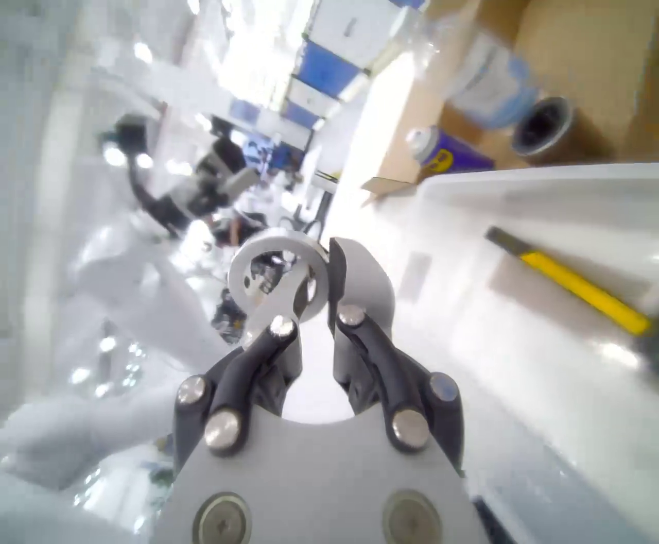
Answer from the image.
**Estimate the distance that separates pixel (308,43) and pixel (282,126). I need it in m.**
1.37 m

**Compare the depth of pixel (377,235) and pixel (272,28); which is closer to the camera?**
pixel (377,235)

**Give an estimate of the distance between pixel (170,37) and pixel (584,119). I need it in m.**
5.08 m

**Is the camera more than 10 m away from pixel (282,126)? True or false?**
false

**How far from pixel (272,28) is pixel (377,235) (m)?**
4.62 m

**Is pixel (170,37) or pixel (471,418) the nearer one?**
pixel (471,418)

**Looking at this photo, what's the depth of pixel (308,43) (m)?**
3.42 m

